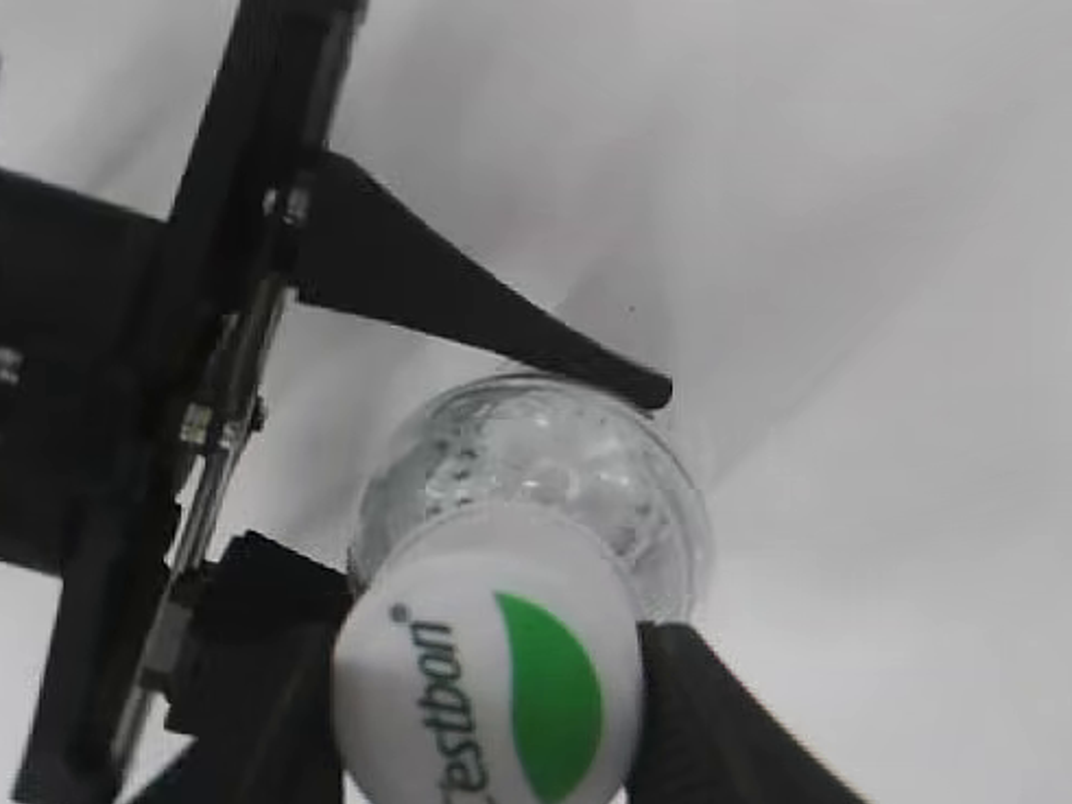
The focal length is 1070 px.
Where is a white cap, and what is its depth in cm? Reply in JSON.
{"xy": [487, 660], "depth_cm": 10.4}
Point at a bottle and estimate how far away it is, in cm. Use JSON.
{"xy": [536, 525], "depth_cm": 11.4}
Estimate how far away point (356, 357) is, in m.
0.283
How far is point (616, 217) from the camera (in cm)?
26.8
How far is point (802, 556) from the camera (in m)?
0.271
